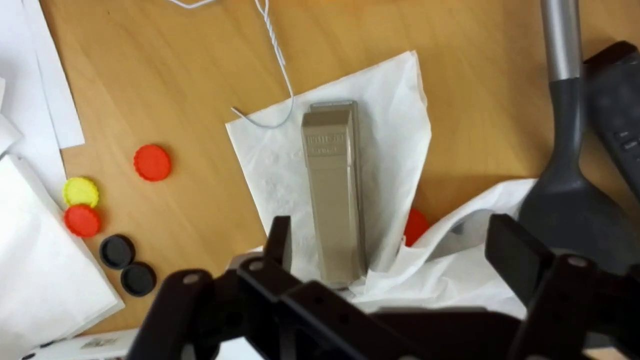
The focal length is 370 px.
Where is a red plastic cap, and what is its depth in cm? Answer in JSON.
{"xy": [152, 163], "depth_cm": 31.9}
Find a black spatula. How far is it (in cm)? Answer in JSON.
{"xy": [570, 200], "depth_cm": 27.1}
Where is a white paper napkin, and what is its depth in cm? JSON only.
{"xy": [392, 144], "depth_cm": 27.5}
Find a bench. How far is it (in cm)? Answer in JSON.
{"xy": [189, 75], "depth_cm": 30.6}
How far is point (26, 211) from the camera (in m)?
0.34
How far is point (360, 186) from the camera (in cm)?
29.4
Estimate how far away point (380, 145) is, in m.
0.28
